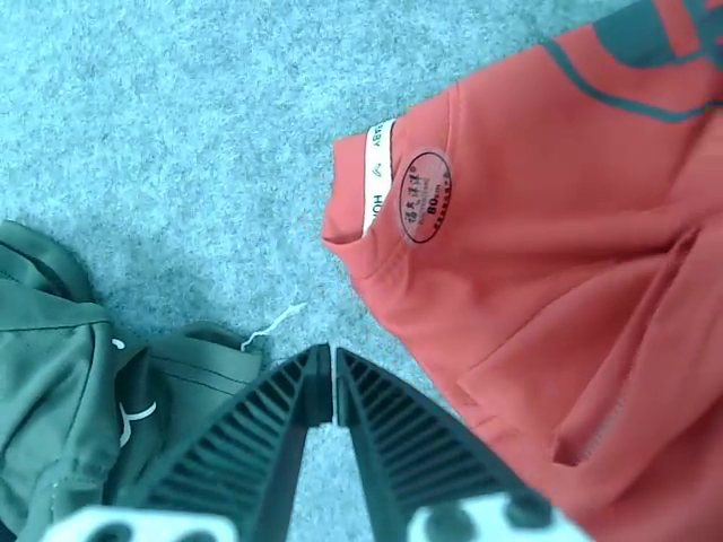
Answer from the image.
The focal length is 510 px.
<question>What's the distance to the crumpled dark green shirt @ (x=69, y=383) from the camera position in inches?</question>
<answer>6.9</answer>
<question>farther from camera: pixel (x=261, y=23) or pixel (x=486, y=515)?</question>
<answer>pixel (x=261, y=23)</answer>
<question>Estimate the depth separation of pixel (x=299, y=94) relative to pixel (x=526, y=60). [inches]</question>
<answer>1.7</answer>
